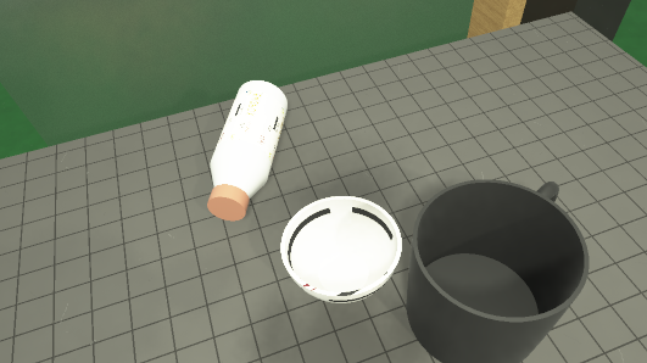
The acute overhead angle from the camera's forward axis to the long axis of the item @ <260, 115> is 13°.
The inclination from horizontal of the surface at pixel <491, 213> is 89°.
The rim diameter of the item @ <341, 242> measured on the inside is 7.6 centimeters.
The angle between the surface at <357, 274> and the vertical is 90°.
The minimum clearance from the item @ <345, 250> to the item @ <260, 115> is 5.0 centimeters.
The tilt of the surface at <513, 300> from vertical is 90°.
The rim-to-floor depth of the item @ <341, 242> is 4.0 centimeters.
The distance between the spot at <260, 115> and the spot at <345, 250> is 14.0 centimeters.
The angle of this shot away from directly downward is 42°.
